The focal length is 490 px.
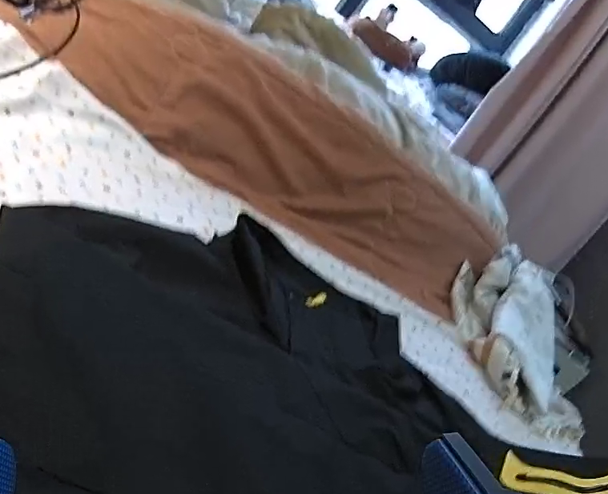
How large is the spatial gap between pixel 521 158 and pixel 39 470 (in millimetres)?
1690

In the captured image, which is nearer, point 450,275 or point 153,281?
point 153,281

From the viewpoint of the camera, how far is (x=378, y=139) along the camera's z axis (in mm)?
780

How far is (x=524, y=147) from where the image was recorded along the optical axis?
5.131 ft

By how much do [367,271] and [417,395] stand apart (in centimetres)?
24.7

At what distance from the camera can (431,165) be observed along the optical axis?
34.65 inches

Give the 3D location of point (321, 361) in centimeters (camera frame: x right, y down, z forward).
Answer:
(1.8, 10.8, 46.4)

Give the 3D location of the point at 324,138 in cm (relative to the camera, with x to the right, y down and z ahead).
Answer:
(3.4, -16.2, 72.5)

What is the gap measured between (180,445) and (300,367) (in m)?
0.16

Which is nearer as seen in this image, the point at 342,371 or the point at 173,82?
the point at 342,371

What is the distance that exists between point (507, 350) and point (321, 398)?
0.44 metres

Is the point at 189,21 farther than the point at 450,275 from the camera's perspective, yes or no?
No

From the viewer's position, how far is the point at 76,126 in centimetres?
50.5

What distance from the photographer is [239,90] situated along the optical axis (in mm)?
653

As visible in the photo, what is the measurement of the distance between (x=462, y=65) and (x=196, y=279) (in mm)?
1903

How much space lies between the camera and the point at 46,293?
0.982 feet

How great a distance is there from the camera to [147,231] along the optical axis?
433 mm

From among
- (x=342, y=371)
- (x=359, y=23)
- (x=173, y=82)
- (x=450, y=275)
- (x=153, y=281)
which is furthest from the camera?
(x=359, y=23)

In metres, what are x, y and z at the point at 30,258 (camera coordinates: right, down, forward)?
(-0.195, 0.005, 0.316)

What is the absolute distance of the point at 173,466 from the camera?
10.51 inches

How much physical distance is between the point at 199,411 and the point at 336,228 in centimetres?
47.2

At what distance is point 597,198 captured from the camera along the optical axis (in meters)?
1.75

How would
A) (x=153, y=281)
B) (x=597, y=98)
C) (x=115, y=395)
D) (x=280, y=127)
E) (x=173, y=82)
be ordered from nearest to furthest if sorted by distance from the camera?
(x=115, y=395), (x=153, y=281), (x=173, y=82), (x=280, y=127), (x=597, y=98)
